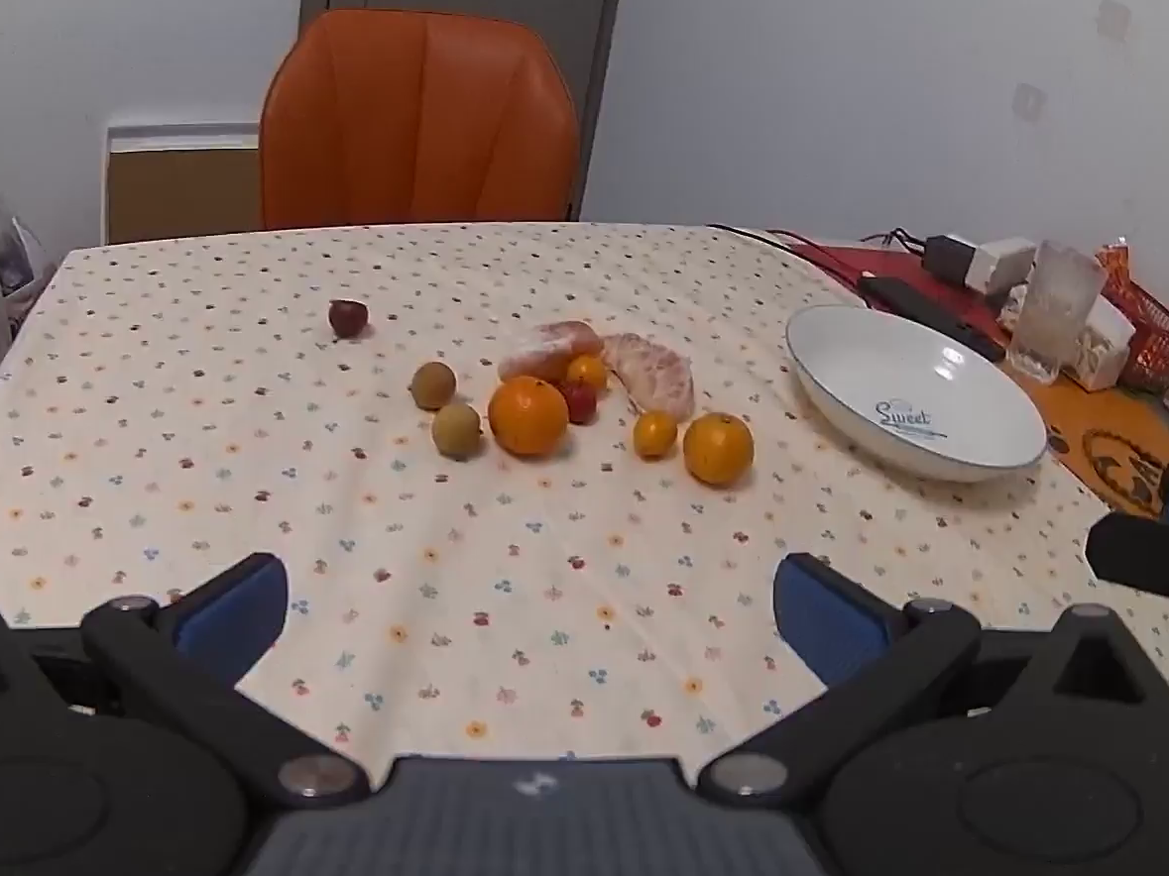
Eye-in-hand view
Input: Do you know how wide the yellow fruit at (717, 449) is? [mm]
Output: 38 mm.
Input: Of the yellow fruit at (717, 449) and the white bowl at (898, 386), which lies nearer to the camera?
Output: The yellow fruit.
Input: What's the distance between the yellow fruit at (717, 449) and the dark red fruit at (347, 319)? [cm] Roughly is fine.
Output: 24 cm.
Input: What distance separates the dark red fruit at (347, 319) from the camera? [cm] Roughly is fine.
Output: 46 cm.
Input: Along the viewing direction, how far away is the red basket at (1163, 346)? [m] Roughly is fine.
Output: 0.61 m.
